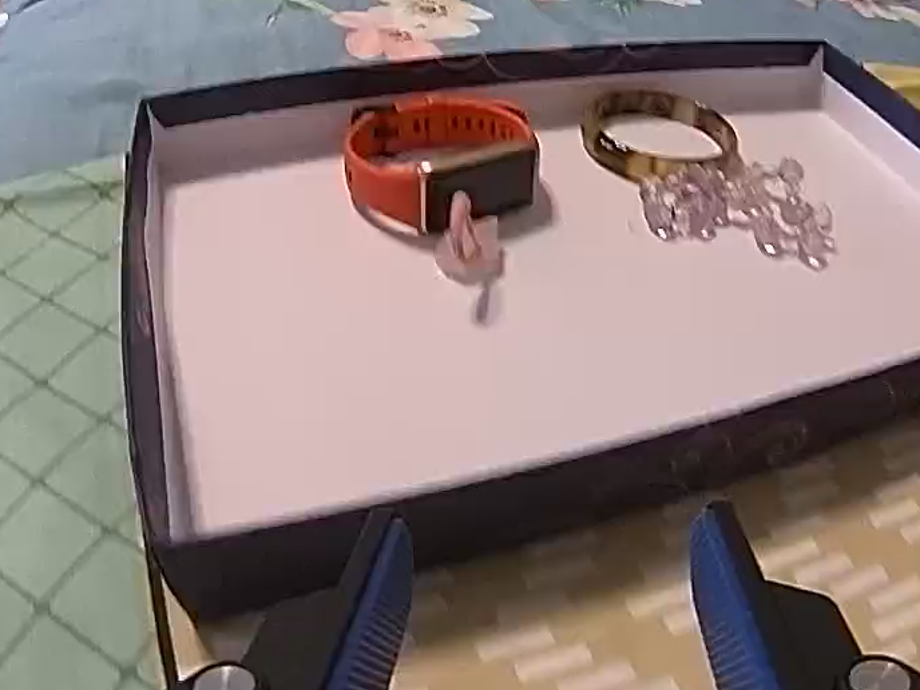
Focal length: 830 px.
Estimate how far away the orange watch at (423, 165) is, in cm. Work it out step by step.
Actual size ≈ 6.3 cm
Edges: (344, 165), (538, 165)
Size in the image = 538 - 344 = 194 px
Depth = focal length × actual size / size in the image = 830 × 6.3 / 194 = 27.0 cm
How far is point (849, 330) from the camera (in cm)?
25.1
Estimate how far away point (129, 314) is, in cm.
17.9
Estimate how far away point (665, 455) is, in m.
0.18
